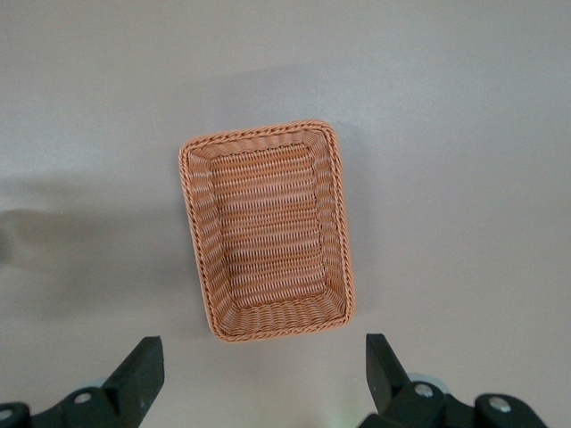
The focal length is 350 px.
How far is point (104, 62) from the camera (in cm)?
55.6
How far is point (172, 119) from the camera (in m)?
0.572
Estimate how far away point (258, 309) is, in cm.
62.7
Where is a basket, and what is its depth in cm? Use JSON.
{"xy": [265, 230], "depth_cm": 60.1}
